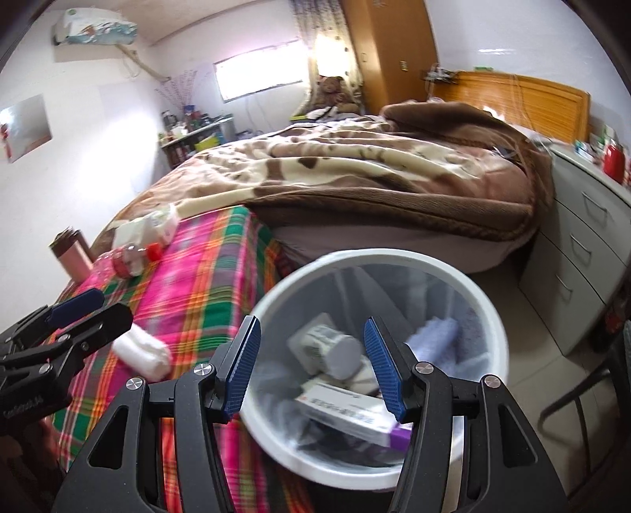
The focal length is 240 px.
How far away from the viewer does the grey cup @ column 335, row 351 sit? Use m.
0.228m
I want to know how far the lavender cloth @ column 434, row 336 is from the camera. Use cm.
21.7cm
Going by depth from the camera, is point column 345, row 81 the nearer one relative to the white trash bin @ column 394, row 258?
no
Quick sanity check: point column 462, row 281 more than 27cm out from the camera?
no
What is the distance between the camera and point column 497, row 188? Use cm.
48.0cm
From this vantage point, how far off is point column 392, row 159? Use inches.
23.9in
